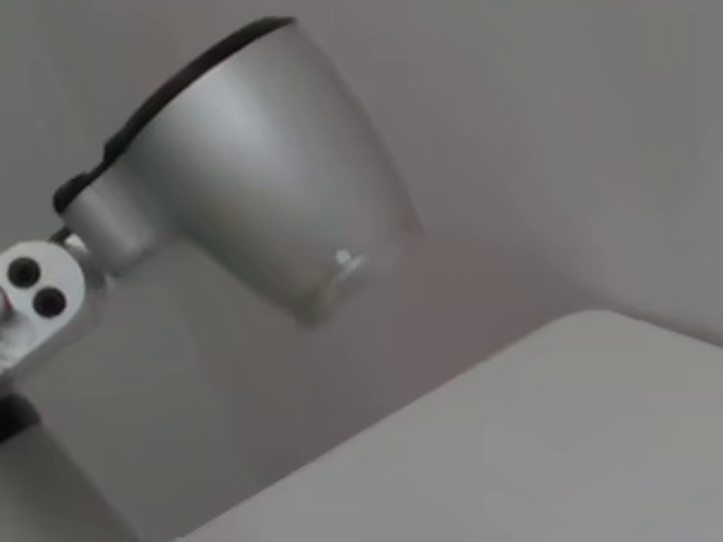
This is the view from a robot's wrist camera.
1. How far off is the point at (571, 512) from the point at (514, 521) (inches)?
1.0
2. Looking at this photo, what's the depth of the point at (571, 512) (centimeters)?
60.3
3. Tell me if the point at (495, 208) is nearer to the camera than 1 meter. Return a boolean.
true
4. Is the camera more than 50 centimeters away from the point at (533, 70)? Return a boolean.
true
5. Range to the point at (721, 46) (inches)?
22.7
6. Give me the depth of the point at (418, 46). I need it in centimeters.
78.7
